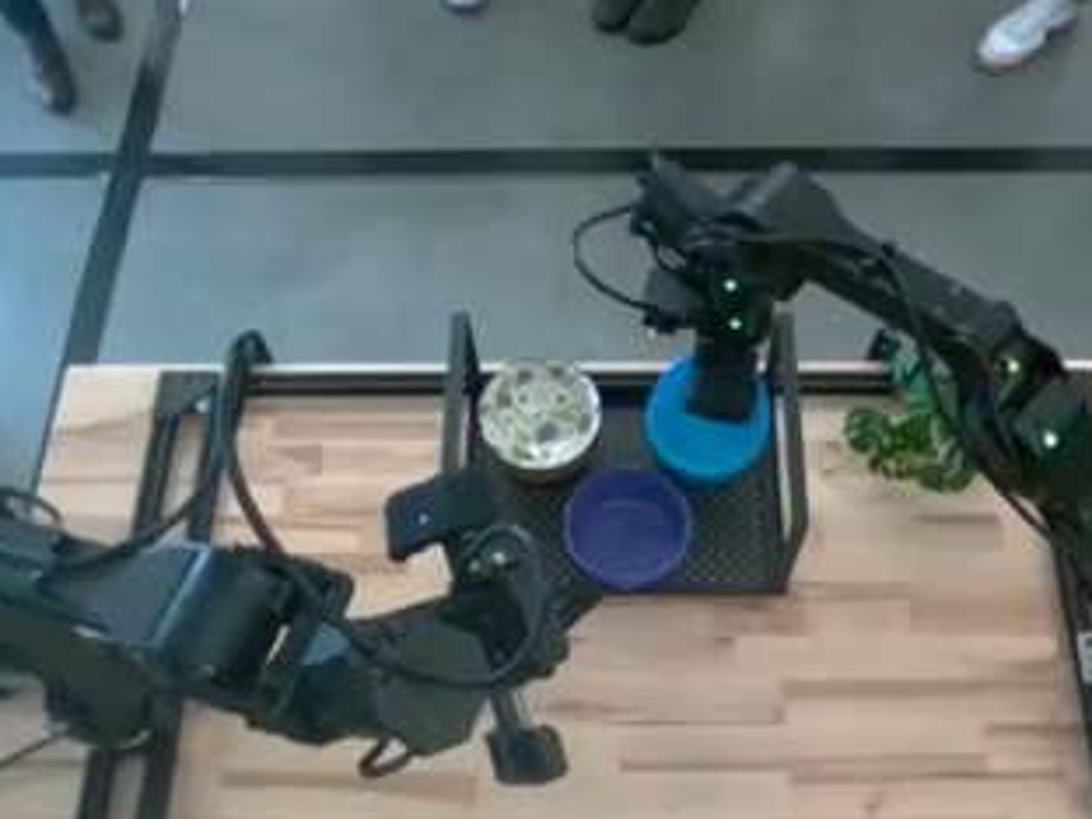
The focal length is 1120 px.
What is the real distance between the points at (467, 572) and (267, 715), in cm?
11.8
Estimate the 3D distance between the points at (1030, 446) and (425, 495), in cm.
44.0
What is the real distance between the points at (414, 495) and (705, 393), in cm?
40.9
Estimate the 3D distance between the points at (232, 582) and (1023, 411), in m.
0.567
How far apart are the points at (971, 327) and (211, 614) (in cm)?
54.4
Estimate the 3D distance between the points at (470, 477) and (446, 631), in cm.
12.7
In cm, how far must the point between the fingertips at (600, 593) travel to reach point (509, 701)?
9.6
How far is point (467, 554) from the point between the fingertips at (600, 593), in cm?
9.7
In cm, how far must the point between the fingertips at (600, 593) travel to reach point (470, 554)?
9.8
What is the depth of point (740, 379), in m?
0.989
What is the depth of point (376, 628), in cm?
49.9
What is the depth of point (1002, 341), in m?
0.784
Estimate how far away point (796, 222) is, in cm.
82.7
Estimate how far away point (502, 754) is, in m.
0.637
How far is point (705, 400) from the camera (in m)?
0.985
